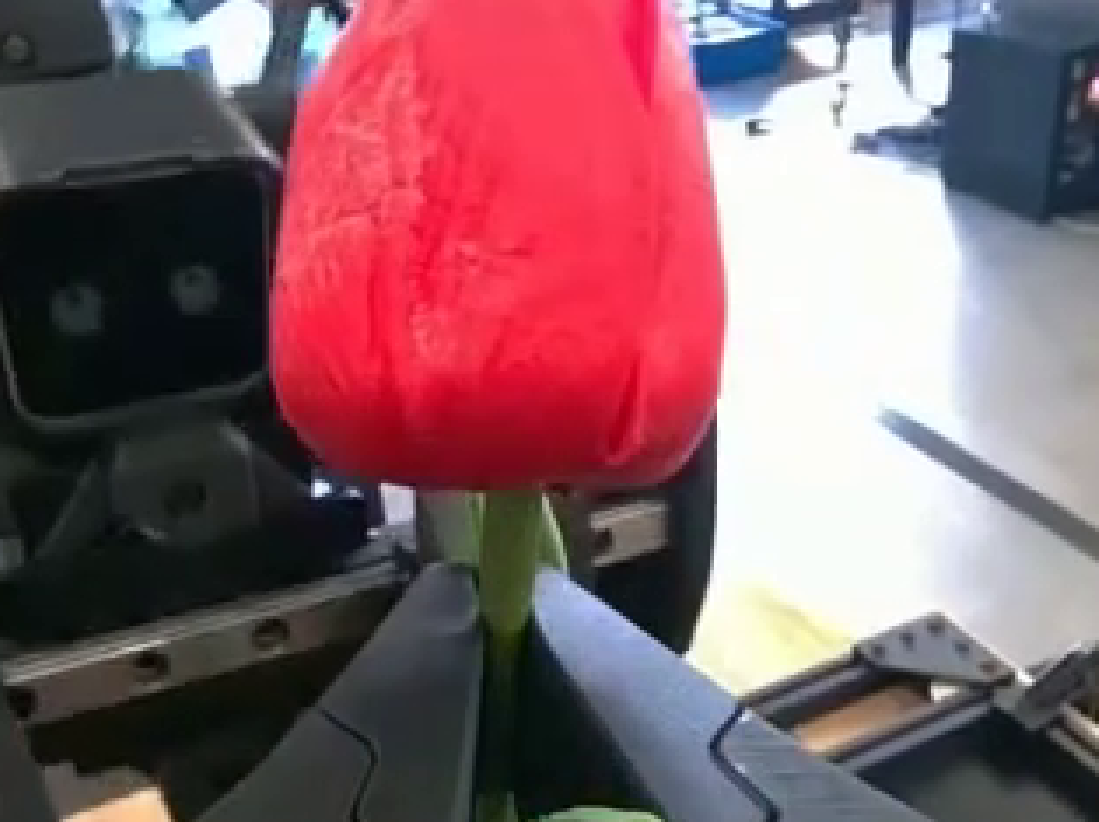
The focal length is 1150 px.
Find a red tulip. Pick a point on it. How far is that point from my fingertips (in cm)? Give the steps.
Where the fingertips would meet: pixel (513, 625), depth ~ 10.9 cm
Red tulip: pixel (498, 236), depth ~ 8.3 cm
Forward = object depth - fingertip depth = 8.3 - 10.9 = -2.6 cm
Right of the fingertips ~ -0.4 cm
Down from the fingertips ~ -3.3 cm
Straight-line distance = sqrt(forward**2 + right**2 + down**2) = sqrt((-2.6)**2 + (-0.4)**2 + (-3.3)**2) = 4.2 cm
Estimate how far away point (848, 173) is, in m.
3.745
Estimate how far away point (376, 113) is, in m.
0.086
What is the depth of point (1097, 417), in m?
2.382
